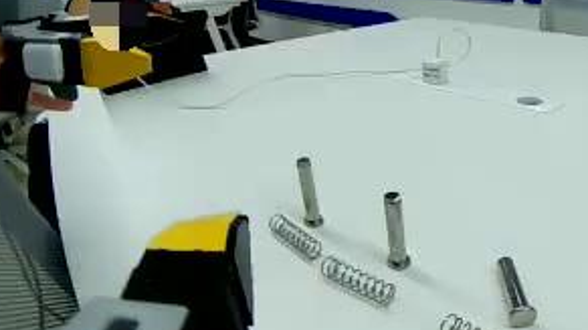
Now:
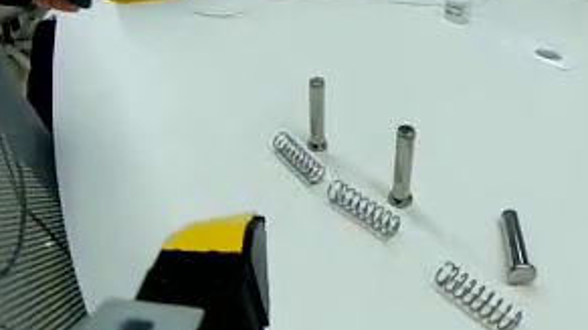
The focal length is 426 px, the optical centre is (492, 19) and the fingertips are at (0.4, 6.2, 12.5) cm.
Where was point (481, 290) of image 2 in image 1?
out of view
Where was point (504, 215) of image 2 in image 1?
[499, 263]
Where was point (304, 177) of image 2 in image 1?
[302, 253]
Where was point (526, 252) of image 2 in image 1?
[524, 295]
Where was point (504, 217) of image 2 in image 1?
[499, 265]
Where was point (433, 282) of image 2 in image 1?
out of view
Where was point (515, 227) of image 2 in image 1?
[511, 273]
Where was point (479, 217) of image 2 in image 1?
[478, 267]
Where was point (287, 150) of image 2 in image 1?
[284, 230]
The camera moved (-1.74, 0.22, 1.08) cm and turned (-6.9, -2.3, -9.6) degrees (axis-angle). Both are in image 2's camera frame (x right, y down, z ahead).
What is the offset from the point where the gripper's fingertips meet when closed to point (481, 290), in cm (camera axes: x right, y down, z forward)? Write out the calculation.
Same point in image 1: out of view, so can't triangulate
Depth by eye ≈ 19.6 cm
Right of the camera ≈ -0.6 cm
Down from the camera ≈ 14.6 cm
Offset = (right, down, depth) - fingertips = (-0.6, 14.6, 19.6) - (0.4, 6.2, 12.5) = (-1.0, 8.4, 7.1) cm
If I closed now, would that point be between the fingertips? no
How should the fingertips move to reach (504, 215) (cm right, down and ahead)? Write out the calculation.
Same point in image 1: (499, 263)
Lens distortion: too large to triangulate
Depth by eye ≈ 26.0 cm
Right of the camera ≈ 0.7 cm
Down from the camera ≈ 13.0 cm
Offset = (right, down, depth) - fingertips = (0.7, 13.0, 26.0) - (0.4, 6.2, 12.5) = (0.3, 6.8, 13.5) cm
If I closed now, would that point be between the fingertips? no
